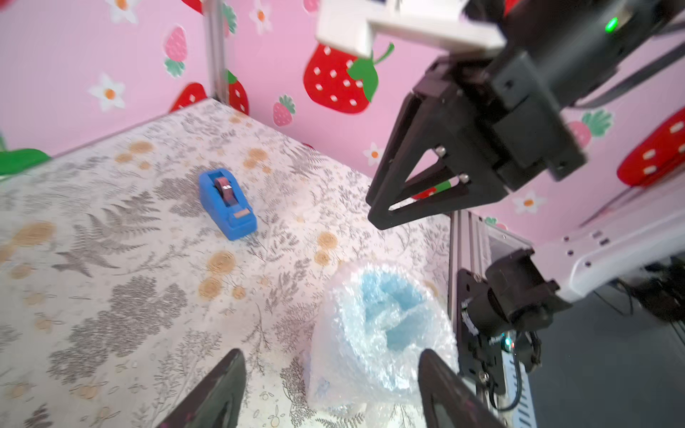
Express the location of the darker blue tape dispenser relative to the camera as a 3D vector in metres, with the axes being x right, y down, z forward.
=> (-0.179, -0.031, 0.376)
